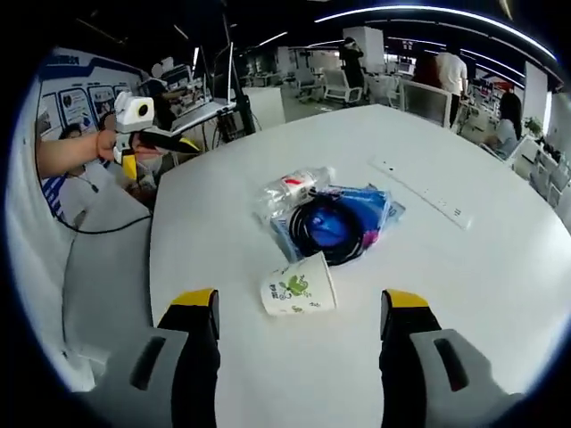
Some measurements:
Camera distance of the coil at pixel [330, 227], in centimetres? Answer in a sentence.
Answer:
In this image, the depth of the coil at pixel [330, 227] is roughly 29 centimetres.
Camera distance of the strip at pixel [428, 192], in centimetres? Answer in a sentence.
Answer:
In this image, the depth of the strip at pixel [428, 192] is roughly 34 centimetres.
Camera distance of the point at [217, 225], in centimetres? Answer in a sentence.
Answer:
In this image, the depth of the point at [217, 225] is roughly 36 centimetres.
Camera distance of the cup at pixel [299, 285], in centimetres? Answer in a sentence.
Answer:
In this image, the depth of the cup at pixel [299, 285] is roughly 19 centimetres.
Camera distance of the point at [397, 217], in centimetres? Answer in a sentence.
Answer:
In this image, the depth of the point at [397, 217] is roughly 30 centimetres.
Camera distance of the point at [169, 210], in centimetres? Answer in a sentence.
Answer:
In this image, the depth of the point at [169, 210] is roughly 42 centimetres.
